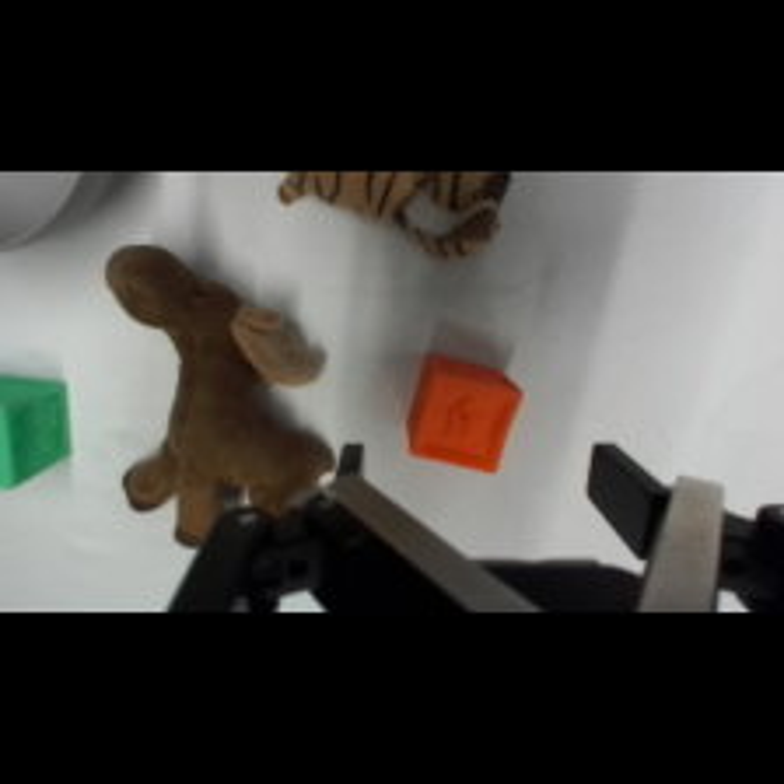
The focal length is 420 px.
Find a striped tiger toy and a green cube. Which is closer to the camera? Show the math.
Striped tiger toy: at (474, 197), depth ≈ 20.9 cm
Green cube: at (33, 414), depth ≈ 26.4 cm
Compare the depths: 20.9 < 26.4
Answer: striped tiger toy
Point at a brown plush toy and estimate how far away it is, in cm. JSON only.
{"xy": [218, 432], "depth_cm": 23.5}
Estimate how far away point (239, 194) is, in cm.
25.8
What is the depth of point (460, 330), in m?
0.280
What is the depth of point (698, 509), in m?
0.099
